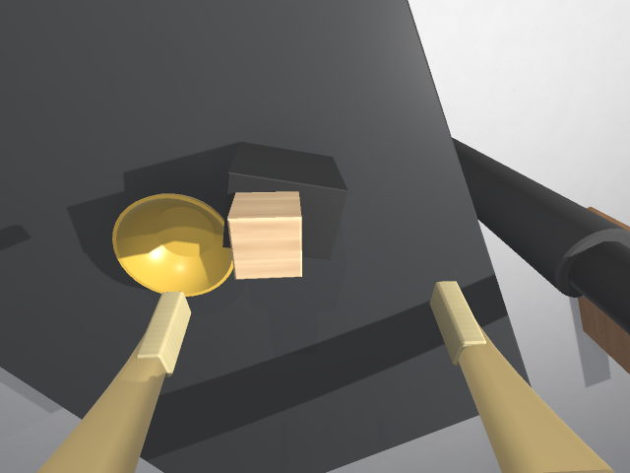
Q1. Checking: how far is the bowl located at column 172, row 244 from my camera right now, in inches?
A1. 13.0 inches.

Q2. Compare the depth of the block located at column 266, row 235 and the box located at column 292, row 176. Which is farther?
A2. The box.

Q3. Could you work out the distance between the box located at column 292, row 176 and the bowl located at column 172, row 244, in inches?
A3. 6.4 inches.

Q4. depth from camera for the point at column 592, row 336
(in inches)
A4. 68.8 inches.

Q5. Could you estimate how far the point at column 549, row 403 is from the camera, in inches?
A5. 83.4 inches.

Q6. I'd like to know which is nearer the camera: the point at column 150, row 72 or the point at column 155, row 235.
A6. The point at column 150, row 72.

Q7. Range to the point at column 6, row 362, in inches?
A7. 15.4 inches.

